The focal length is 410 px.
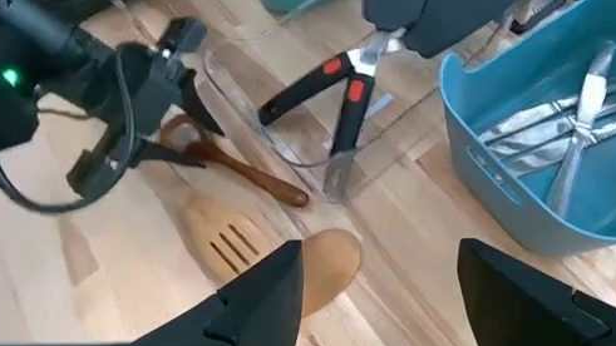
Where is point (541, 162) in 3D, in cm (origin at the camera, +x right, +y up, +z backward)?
(22.1, 1.0, -36.4)

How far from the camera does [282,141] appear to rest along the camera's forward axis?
44.8cm

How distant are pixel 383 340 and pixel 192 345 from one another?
31.3 cm

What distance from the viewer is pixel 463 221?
36.3 cm

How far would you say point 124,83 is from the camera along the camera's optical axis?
31.4 centimetres

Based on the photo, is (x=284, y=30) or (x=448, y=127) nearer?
(x=448, y=127)

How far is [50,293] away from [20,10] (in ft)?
0.90

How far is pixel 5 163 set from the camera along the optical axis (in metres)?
0.53

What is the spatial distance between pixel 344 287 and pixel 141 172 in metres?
0.27

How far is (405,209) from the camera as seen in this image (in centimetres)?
38.1

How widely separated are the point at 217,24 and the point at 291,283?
526mm

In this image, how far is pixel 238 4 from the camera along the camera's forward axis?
1.843 ft

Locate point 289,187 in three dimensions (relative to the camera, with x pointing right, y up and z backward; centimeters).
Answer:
(-1.7, -1.5, -41.2)

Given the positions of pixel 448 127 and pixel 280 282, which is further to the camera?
pixel 448 127

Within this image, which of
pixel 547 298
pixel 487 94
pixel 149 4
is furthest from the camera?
pixel 149 4

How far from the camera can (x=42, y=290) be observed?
0.43 meters

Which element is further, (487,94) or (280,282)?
(487,94)

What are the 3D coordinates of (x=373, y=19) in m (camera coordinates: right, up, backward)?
(0.067, 0.155, -0.409)

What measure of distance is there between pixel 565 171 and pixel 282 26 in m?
0.37

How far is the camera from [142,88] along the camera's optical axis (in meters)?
0.31

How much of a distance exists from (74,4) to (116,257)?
15.11 inches

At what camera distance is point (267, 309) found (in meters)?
0.07

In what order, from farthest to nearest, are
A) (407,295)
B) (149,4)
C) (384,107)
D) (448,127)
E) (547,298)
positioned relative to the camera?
(149,4) > (384,107) > (407,295) > (448,127) > (547,298)
